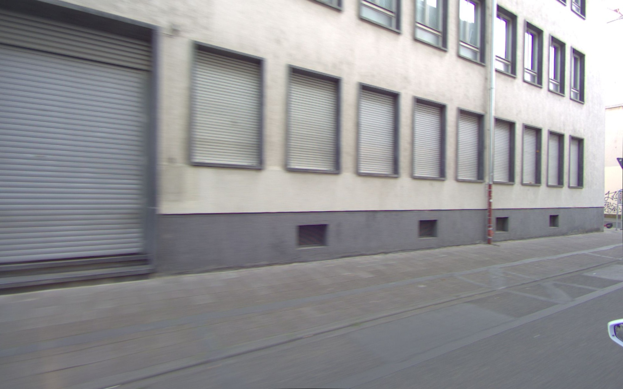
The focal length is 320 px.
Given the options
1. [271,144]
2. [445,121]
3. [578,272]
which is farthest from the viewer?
[445,121]

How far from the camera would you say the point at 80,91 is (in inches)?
195

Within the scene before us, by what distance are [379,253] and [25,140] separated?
270 inches

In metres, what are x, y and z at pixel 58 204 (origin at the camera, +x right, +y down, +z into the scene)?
(-3.87, 0.12, 4.83)

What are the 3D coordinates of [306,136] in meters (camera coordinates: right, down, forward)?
(-0.17, -1.23, 6.80)

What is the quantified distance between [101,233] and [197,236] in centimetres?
145

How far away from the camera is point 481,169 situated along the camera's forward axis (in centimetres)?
985

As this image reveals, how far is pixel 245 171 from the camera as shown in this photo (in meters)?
5.94

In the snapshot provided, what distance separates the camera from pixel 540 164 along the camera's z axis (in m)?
11.9

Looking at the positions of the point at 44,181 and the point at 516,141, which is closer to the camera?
the point at 44,181

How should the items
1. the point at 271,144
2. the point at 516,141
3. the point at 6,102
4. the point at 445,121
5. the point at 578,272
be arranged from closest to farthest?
the point at 6,102
the point at 271,144
the point at 578,272
the point at 445,121
the point at 516,141

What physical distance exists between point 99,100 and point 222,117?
1.89 m

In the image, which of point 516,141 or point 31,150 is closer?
point 31,150

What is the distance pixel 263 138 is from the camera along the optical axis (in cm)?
609

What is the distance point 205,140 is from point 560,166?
1382cm

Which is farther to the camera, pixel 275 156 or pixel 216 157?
pixel 275 156

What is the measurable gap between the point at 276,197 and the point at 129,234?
8.49ft

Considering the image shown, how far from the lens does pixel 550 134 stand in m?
12.7

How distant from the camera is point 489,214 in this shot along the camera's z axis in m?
10.2

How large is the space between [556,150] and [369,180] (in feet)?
32.9

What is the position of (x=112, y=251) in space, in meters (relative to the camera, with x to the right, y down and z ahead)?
(-3.23, 0.85, 5.12)

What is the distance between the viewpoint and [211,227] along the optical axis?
5.63 metres

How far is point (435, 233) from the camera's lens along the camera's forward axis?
8.83 metres
